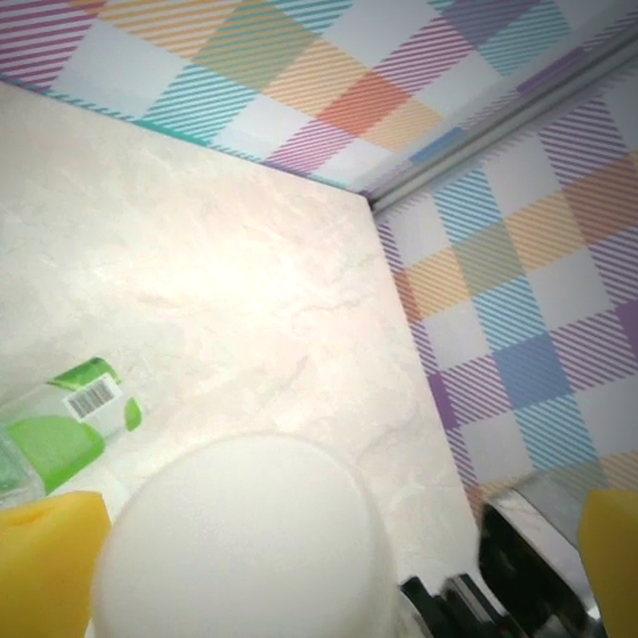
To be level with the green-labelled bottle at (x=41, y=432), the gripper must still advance 161 mm.
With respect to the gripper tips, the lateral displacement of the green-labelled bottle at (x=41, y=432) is 164 mm to the left.
